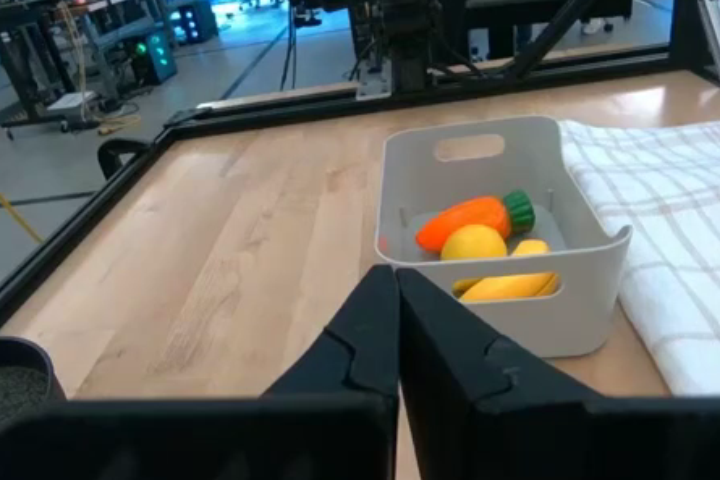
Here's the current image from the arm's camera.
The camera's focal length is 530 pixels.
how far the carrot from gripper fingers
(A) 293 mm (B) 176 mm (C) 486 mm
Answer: A
